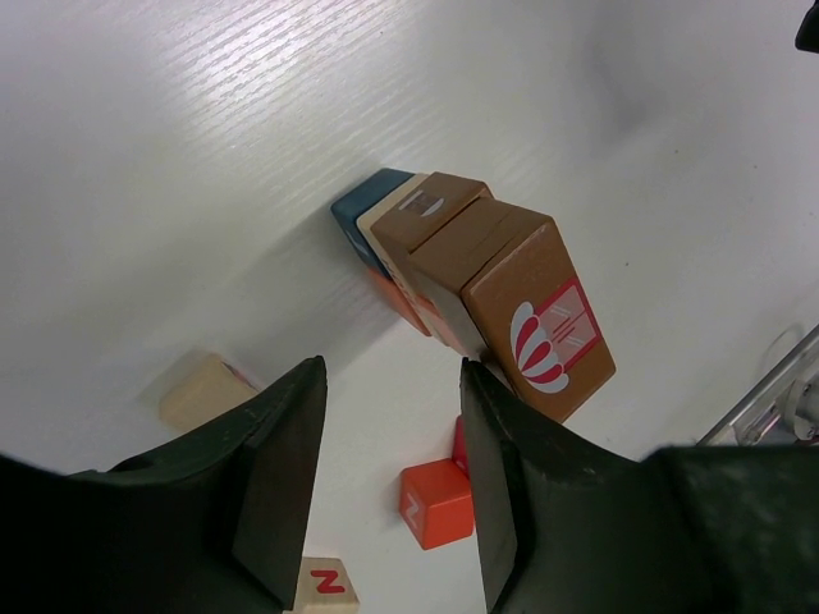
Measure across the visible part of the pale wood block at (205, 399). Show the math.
True span ≈ 3.0 cm
Opposite edges: (175, 428), (236, 371)
Apparent span = √((236 - 175)² + (428 - 371)²) = 83 px
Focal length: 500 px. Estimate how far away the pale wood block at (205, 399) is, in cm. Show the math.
Depth = focal length · true span / apparent span = 500 · 3.0 / 83 = 18.1 cm
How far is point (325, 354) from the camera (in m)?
0.221
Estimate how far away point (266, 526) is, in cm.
9.0
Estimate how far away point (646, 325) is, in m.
0.316
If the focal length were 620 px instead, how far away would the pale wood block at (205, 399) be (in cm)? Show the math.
Depth = focal length · true span / apparent span = 620 · 3.0 / 83 = 22.4 cm
